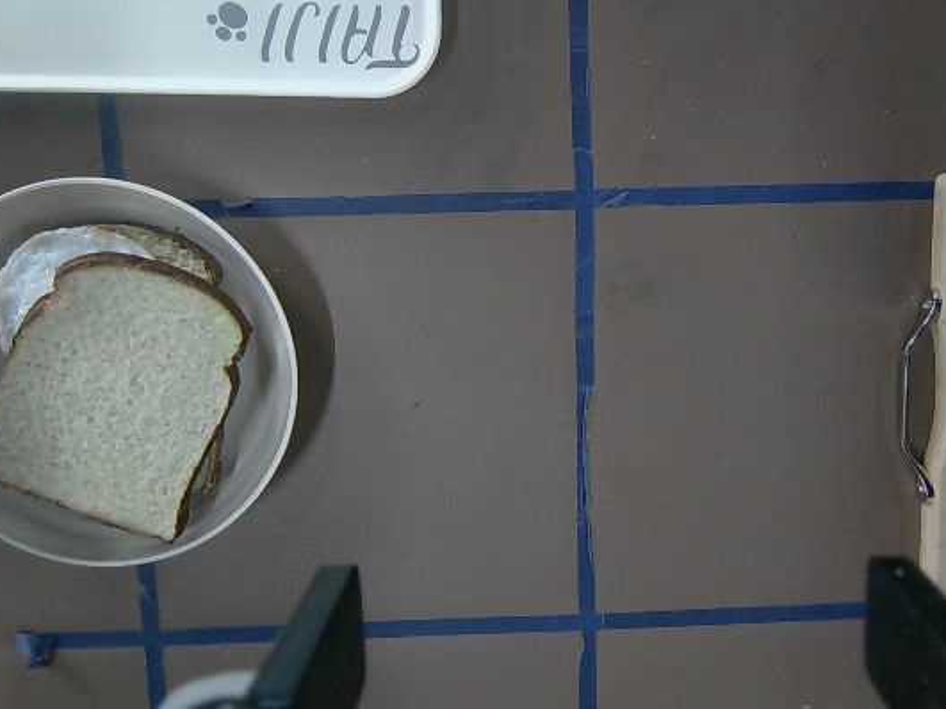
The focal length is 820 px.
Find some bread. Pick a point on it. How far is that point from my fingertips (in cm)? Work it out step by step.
Where the fingertips would meet: pixel (609, 585), depth ≈ 16.0 cm
Bread: pixel (113, 392), depth ≈ 40.4 cm
Ahead = object depth − fingertip depth = 40.4 − 16.0 = 24.4 cm
Right of the fingertips ≈ -22.7 cm
Down from the fingertips ≈ -0.3 cm
Total distance = √(ahead² + right² + down²) = √(24.4² + (-22.7)² + (-0.3)²) = 33.3 cm
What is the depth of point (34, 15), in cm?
41.6
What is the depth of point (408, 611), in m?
0.46
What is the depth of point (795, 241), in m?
0.44
